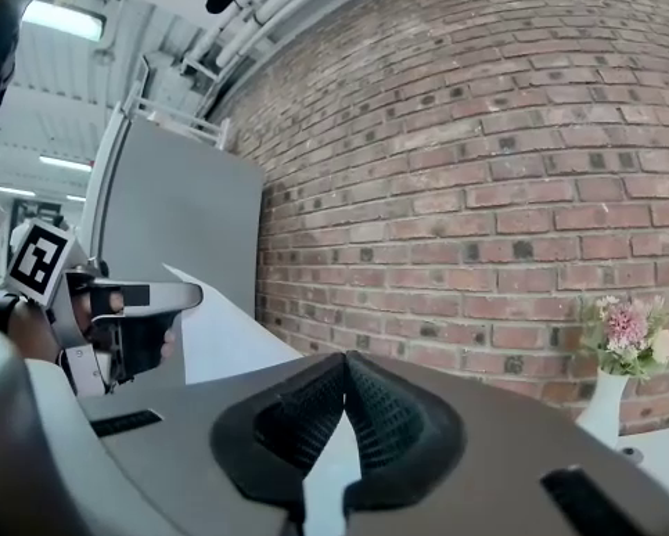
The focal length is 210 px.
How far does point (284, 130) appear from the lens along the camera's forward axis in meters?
0.840

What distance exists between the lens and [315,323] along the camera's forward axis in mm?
691

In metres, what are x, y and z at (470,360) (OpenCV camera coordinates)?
(0.300, 0.215, 0.405)

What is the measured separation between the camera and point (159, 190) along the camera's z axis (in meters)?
0.505

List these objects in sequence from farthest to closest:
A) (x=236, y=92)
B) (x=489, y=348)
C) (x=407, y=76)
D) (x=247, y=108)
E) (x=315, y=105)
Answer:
(x=236, y=92) → (x=247, y=108) → (x=315, y=105) → (x=407, y=76) → (x=489, y=348)

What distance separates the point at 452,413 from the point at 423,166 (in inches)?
21.67

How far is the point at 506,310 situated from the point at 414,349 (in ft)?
0.752

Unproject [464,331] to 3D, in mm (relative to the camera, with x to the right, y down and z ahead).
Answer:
(287, 148, 417)

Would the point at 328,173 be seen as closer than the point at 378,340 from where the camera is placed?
No

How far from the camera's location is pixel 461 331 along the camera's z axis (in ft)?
1.378

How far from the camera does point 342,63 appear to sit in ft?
2.110

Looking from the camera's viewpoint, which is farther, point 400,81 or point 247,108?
point 247,108

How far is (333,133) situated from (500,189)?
1.872 feet

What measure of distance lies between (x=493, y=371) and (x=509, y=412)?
1.554ft

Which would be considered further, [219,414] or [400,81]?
[400,81]

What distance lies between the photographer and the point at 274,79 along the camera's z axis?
964 mm

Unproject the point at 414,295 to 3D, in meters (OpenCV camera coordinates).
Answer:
(0.194, 0.070, 0.489)

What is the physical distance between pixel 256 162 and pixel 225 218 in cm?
46.6

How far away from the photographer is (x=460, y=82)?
388 millimetres

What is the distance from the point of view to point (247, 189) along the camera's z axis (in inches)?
29.16

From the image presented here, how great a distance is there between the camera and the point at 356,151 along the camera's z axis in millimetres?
596

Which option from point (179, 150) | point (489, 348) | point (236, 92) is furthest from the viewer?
point (236, 92)

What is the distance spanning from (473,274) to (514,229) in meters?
0.134
